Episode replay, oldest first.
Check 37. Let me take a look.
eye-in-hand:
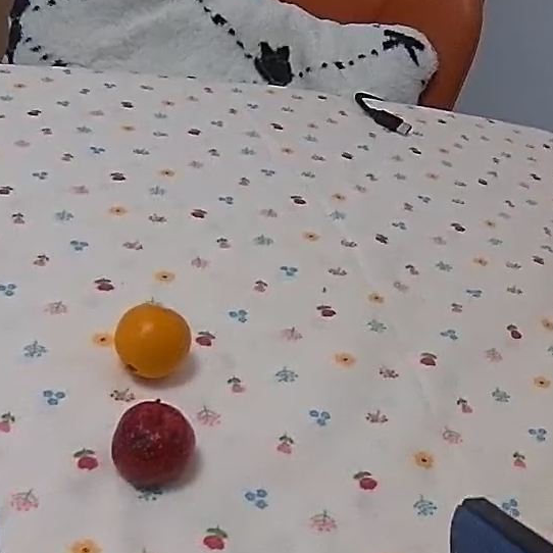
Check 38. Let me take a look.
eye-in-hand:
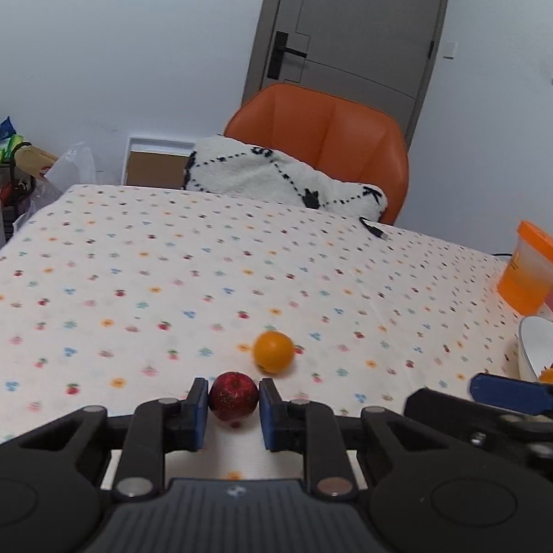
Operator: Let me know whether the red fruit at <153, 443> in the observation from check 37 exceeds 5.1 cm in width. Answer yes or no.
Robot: No
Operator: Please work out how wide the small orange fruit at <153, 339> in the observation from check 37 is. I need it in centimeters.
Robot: 2.6 cm
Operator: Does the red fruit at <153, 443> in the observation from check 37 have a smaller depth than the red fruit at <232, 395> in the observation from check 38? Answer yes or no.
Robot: No
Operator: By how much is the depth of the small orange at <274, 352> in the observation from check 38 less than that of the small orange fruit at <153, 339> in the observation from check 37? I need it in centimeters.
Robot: 5.3 cm
